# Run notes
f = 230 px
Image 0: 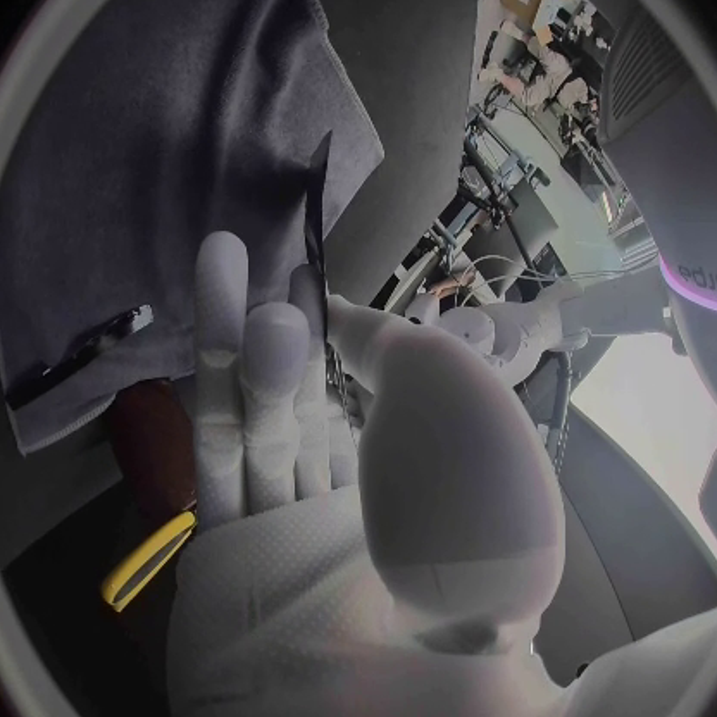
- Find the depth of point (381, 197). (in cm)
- 32.0 cm
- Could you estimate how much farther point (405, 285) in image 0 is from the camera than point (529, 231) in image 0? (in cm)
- 50.5 cm
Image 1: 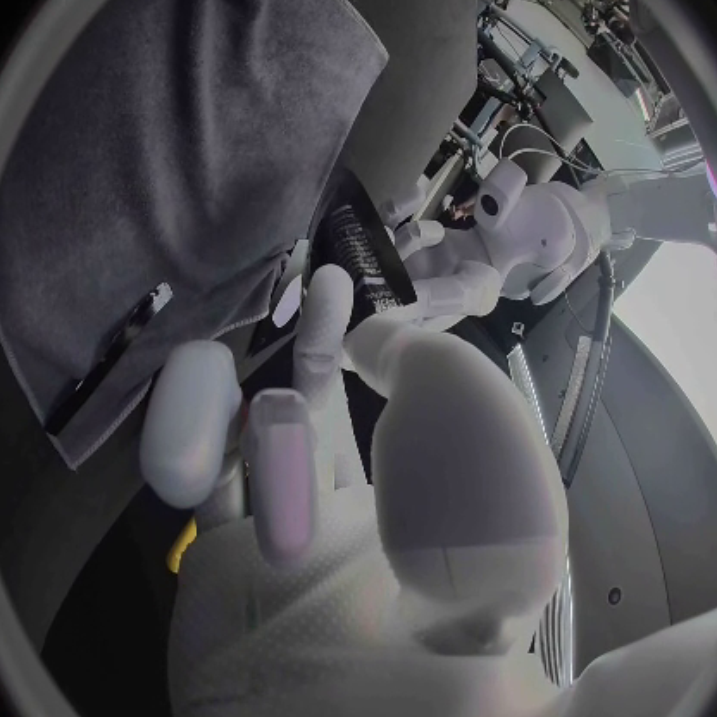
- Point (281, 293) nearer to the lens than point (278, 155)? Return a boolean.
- false
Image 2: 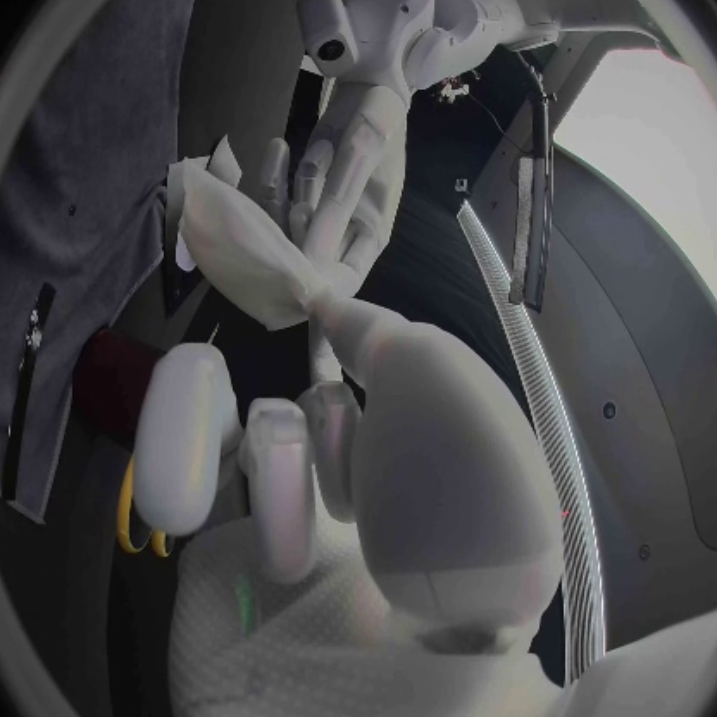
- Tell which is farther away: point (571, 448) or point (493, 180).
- point (493, 180)
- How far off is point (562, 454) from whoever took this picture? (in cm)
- 98.4 cm
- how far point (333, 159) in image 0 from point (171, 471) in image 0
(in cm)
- 26.5 cm
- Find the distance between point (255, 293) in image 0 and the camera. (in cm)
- 24.3 cm
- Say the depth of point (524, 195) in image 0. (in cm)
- 104.5 cm
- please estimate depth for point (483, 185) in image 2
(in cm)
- 224.9 cm
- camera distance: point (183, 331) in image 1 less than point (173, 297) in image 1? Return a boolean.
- false
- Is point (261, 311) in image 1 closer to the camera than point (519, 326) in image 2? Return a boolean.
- true
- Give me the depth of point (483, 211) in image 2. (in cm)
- 223.5 cm
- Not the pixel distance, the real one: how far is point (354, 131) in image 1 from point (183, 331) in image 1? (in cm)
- 25.4 cm
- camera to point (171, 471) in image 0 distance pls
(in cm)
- 14.4 cm
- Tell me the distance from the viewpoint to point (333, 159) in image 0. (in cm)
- 19.5 cm
